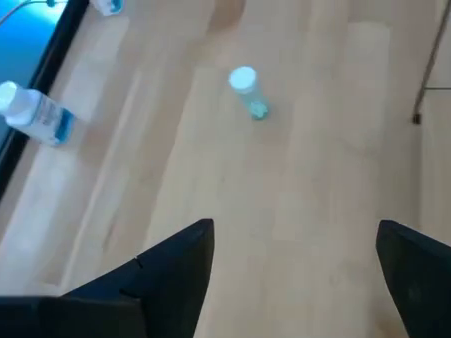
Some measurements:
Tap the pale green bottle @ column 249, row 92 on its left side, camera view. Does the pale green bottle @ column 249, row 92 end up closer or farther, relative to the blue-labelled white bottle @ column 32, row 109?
farther
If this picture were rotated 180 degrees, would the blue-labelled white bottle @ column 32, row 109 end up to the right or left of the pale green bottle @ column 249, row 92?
right
